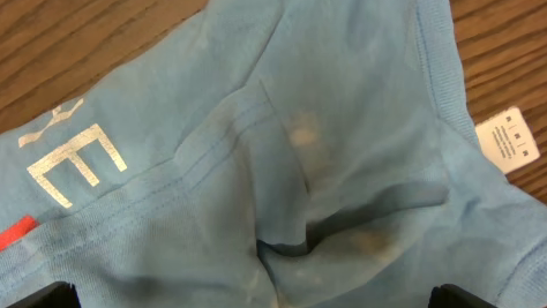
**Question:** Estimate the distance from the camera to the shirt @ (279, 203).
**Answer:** About 0.159 m

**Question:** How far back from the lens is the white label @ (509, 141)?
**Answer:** About 0.177 m

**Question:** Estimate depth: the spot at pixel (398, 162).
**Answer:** About 0.160 m

